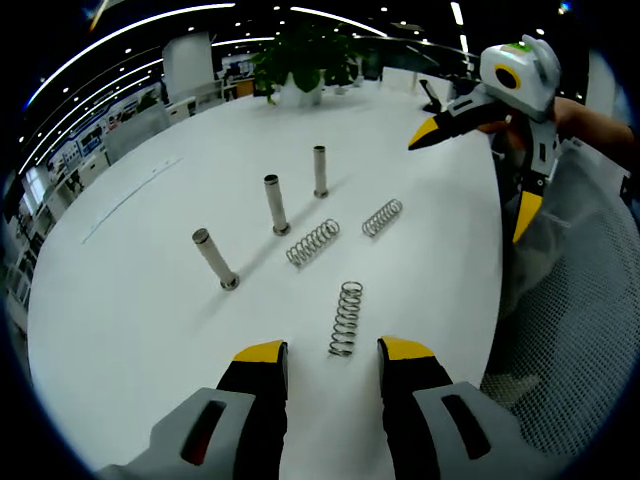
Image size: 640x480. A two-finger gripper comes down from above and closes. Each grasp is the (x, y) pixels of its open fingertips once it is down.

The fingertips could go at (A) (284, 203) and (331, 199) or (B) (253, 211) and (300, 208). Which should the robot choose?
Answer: B

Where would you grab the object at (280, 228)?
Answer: [[261, 194], [294, 223]]

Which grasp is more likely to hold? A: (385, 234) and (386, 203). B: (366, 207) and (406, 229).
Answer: B

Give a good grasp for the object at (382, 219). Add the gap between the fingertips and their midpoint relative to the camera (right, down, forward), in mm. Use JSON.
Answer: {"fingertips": [[370, 211], [397, 228]], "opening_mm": 35, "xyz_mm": [55, -23, 208]}

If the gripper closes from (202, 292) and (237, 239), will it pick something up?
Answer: Yes

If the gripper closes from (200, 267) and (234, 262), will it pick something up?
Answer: Yes

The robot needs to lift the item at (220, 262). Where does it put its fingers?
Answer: [[200, 261], [236, 261]]

